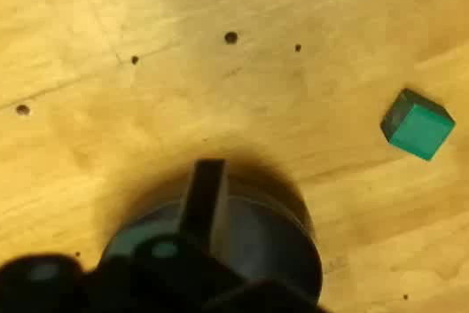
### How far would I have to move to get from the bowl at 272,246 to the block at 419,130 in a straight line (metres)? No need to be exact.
0.15 m

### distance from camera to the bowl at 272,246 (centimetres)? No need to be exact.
50 cm

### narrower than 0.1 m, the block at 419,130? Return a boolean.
true

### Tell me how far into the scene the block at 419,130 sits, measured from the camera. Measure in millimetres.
507 mm

